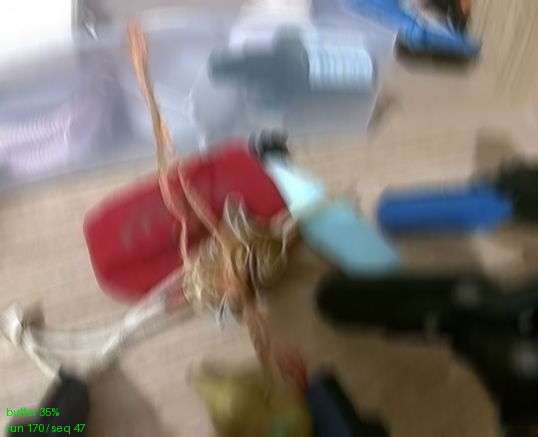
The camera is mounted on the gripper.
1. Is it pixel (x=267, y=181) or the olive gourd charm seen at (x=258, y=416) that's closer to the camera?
the olive gourd charm seen at (x=258, y=416)
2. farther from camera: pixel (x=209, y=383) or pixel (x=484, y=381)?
pixel (x=209, y=383)
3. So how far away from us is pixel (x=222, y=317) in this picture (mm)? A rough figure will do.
138 millimetres
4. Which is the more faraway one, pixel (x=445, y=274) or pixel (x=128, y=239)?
pixel (x=128, y=239)
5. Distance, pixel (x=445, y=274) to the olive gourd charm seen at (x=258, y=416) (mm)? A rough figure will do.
63 millimetres
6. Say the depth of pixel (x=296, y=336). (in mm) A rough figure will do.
139 millimetres
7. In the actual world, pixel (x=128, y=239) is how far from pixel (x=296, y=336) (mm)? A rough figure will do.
69 millimetres
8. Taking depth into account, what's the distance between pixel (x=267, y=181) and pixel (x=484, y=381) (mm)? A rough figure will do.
105 millimetres
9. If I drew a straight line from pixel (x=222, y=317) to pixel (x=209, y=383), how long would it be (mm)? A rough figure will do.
29 millimetres
